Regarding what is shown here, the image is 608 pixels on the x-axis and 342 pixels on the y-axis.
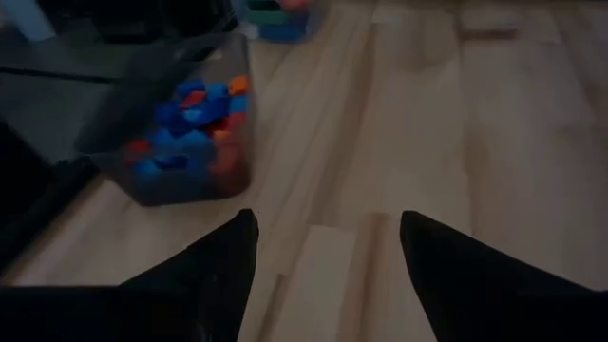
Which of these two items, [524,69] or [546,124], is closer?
[546,124]

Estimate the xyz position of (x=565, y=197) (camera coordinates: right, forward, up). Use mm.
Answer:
(230, 270, -20)

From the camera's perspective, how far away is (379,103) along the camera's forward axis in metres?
0.384

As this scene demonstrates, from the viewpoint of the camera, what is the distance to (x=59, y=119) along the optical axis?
1886 mm

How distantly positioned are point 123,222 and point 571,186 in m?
0.421

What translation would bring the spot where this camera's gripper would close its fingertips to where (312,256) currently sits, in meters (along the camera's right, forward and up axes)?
(-0.005, 0.146, -0.050)

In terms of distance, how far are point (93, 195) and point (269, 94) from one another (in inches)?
9.44

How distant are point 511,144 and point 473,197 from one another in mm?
88

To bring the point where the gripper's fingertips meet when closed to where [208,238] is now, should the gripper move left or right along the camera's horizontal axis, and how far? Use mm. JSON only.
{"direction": "left", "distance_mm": 36}

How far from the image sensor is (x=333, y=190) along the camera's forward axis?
30.0 cm

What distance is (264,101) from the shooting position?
0.409m

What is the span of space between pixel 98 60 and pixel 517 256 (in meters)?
2.974

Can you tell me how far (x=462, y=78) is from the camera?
40.2 centimetres

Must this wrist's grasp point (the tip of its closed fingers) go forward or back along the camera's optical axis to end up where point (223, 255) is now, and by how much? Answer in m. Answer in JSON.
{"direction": "back", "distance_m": 0.038}

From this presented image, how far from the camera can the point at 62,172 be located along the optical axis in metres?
0.329

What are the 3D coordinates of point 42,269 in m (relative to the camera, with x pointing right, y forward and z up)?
(-0.236, 0.272, -0.085)

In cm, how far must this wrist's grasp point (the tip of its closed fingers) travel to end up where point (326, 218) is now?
17.1

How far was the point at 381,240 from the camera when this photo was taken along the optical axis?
25.9cm

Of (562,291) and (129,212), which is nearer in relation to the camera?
(562,291)

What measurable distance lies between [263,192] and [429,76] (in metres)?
0.277

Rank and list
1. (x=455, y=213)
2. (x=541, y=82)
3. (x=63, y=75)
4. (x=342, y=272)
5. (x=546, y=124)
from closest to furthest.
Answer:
(x=342, y=272) < (x=455, y=213) < (x=546, y=124) < (x=541, y=82) < (x=63, y=75)

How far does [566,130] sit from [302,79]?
316 mm

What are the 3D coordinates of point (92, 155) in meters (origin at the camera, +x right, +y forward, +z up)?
(-0.176, 0.251, 0.015)

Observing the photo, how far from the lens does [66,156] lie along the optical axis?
5.390 feet

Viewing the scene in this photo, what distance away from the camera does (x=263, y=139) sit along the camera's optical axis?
0.359 metres

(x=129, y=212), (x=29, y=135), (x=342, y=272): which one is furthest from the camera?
(x=29, y=135)

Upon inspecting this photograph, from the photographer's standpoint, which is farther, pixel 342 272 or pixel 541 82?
pixel 541 82
